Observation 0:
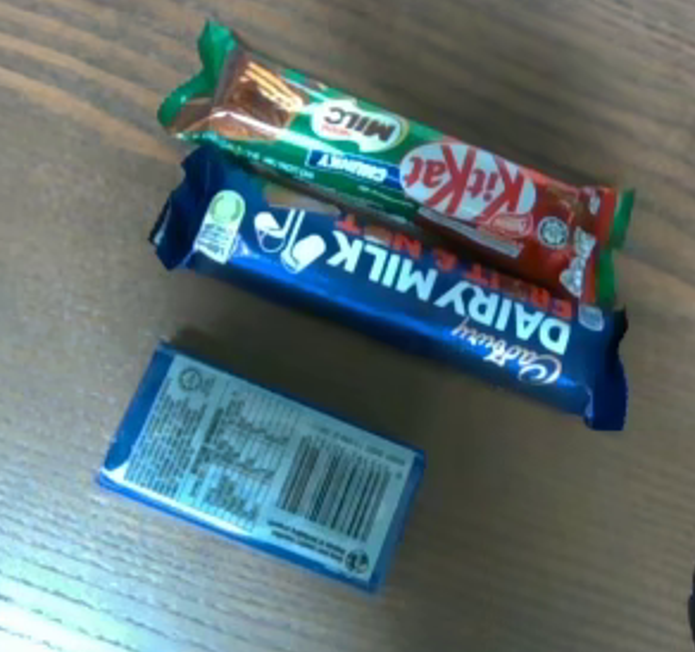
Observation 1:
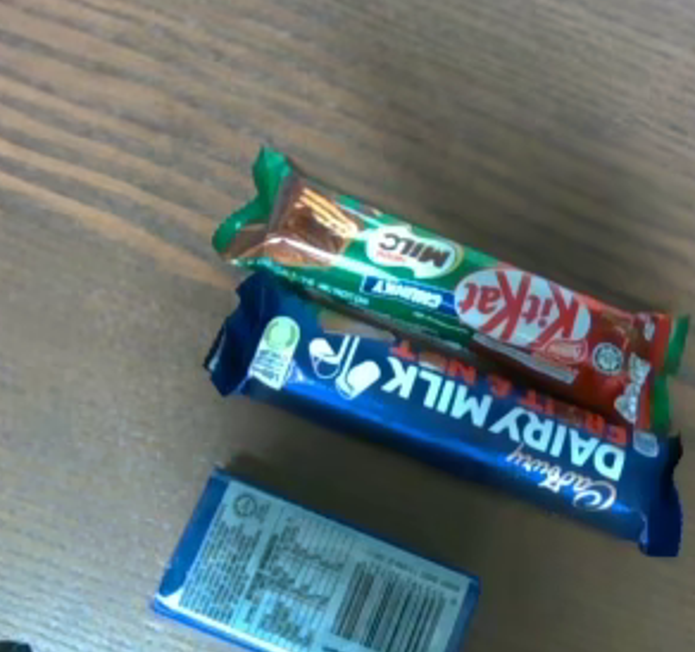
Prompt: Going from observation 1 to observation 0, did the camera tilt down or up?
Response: down

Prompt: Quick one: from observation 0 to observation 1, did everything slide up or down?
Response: down

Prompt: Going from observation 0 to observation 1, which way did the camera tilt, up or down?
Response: up

